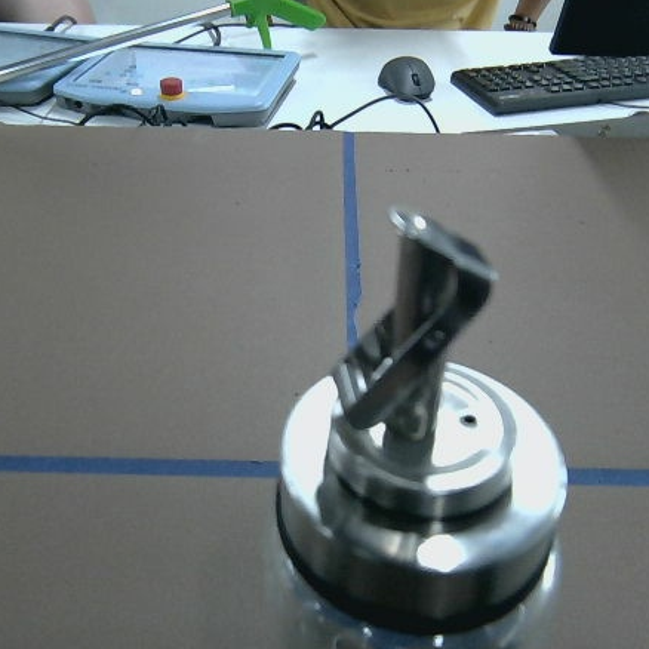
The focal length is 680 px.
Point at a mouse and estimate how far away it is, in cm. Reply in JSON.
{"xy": [406, 77], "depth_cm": 96.1}
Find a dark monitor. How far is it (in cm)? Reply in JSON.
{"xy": [596, 25], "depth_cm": 68.1}
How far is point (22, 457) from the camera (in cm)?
33.4
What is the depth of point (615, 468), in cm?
33.4
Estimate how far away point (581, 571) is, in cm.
29.1
